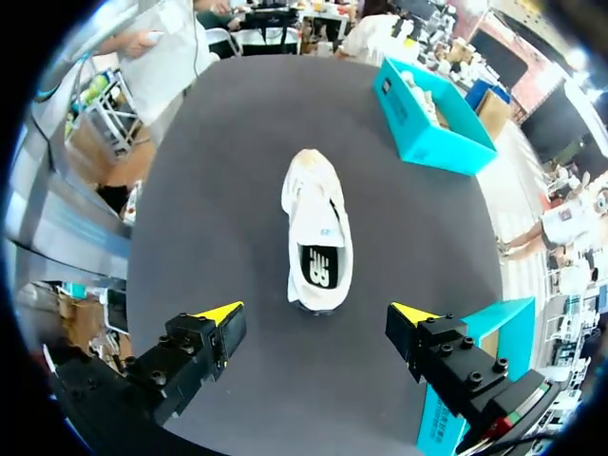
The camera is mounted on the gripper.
- Give your best guess for how wide the white shoe @ [318, 238] is. Answer in m. No need to be exact.
- 0.09 meters
- Based on this photo, what's the distance between the white shoe @ [318, 238] and the teal box @ [432, 128] (m)? No need to be exact.
- 0.34 meters
- I'm trying to tell which is farther from the camera, the white shoe @ [318, 238] or the dark table @ [214, 190].
- The dark table
